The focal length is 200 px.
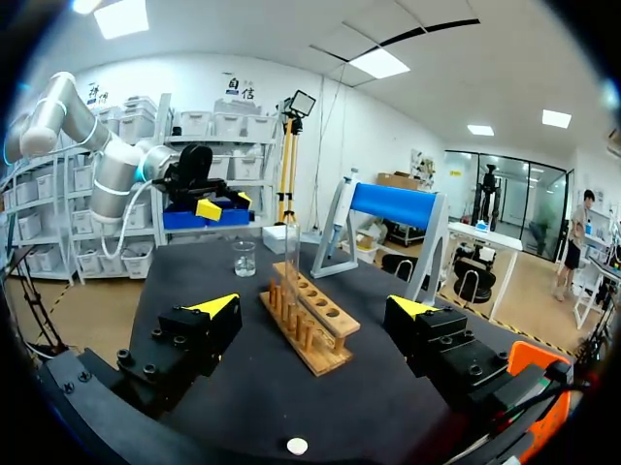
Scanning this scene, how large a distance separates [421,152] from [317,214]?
319.9 cm

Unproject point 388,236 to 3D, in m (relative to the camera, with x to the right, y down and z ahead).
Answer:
(1.336, 0.191, 3.536)

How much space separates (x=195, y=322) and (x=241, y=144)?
2.292 meters

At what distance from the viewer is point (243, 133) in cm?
177.0

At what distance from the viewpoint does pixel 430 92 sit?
94.54 inches

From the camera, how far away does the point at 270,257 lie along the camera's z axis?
676 millimetres

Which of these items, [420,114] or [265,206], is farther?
[420,114]

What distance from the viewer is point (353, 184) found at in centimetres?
48.3

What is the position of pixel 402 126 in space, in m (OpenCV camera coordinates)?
(1.832, -2.094, 3.646)

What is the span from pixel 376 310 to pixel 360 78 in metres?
3.233

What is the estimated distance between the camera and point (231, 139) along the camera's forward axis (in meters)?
1.662

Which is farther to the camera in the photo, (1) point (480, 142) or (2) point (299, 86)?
(1) point (480, 142)

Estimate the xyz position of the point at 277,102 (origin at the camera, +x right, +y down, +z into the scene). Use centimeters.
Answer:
(-48.7, -160.7, 227.2)

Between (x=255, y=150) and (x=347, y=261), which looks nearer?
(x=347, y=261)

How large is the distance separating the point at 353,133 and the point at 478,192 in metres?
2.220

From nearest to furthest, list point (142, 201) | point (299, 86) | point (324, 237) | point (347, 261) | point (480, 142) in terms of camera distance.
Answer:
point (324, 237)
point (347, 261)
point (142, 201)
point (299, 86)
point (480, 142)

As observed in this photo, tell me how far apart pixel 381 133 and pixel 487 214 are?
232.3 cm

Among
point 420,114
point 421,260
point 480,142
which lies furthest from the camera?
point 480,142

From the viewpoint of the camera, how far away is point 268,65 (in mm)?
2047

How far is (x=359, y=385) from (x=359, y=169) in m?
3.307

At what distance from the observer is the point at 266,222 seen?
2.072 metres

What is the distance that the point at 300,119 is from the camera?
1955mm

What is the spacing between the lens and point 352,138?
3038mm
